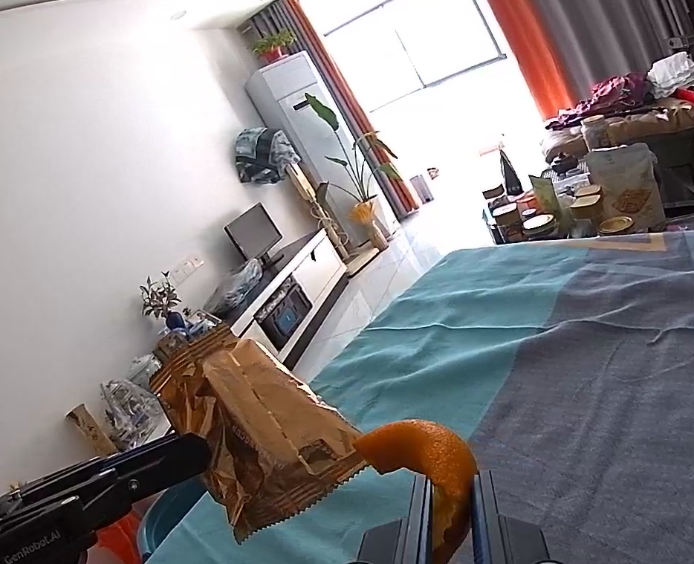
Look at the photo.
Query: depth check: point (524, 231) vs point (254, 490), which is farther
Result: point (524, 231)
Query: depth check: point (255, 139) vs the gold wrapper at (266, 435), which is farther
Result: point (255, 139)
Query: depth check: point (444, 282) vs point (95, 383), which is farther
Result: point (95, 383)
Query: depth check: point (406, 282) vs point (251, 206), which is farther
Result: point (251, 206)
